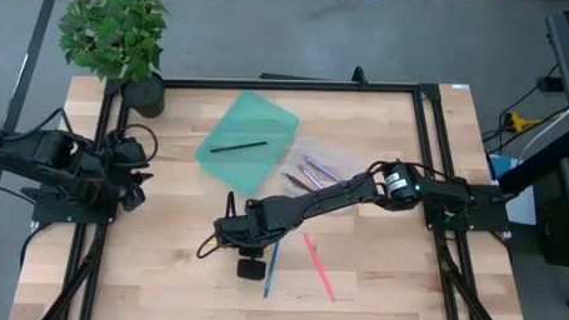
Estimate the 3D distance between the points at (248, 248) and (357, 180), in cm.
33.3
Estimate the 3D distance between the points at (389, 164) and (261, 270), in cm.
37.1
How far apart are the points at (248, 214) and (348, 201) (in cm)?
21.0
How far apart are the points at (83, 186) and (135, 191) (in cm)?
16.9
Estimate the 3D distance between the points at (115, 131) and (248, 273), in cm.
42.8
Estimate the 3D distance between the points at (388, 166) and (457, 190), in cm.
24.2
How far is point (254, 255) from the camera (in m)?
0.911
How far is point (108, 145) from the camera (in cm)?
87.6
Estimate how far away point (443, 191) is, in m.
0.840
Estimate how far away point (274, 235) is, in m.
0.770
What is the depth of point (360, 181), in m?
0.718
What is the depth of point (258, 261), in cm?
90.1
